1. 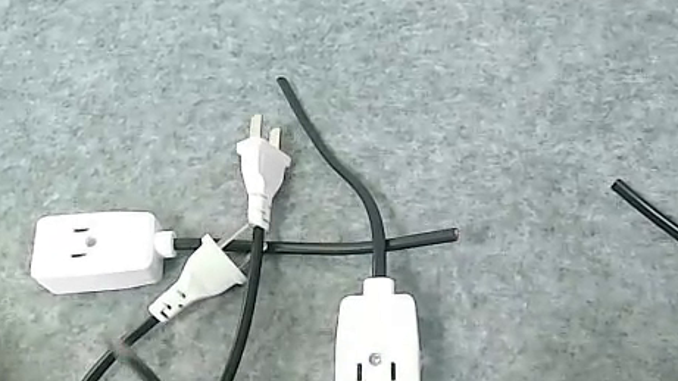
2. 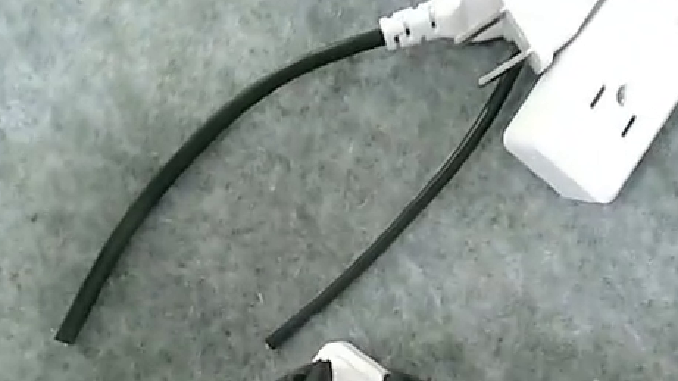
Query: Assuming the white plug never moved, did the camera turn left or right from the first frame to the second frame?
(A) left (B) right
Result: A
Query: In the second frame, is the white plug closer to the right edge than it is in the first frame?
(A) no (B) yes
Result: B
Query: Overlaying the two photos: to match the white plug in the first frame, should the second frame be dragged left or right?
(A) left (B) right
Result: A
